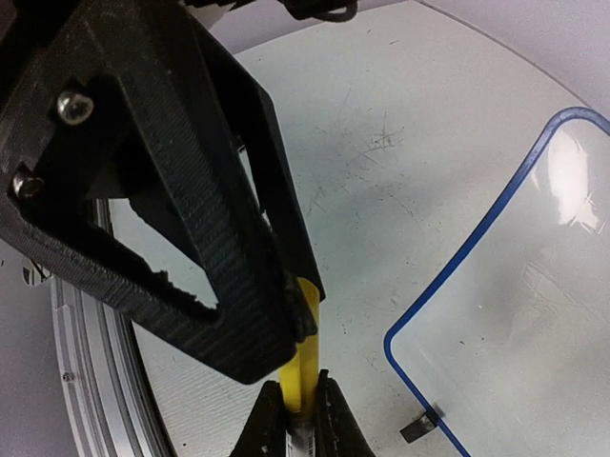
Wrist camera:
The camera sees the spot at (83, 359) at a depth of 10.7 inches.
Measured from the camera, the spot at (424, 222) is 12.0 inches away.
In camera coordinates, the spot at (542, 275) has a depth of 5.3 inches.
The spot at (502, 174) sits 12.6 inches from the camera.
From the lens, the spot at (110, 86) is about 1.9 inches away.
A straight line from the spot at (502, 174) to the spot at (542, 275) would be 9.1 inches long.
The depth of the spot at (170, 402) is 9.9 inches.
The distance separating the spot at (424, 222) and the spot at (530, 312) is roughly 6.8 inches.
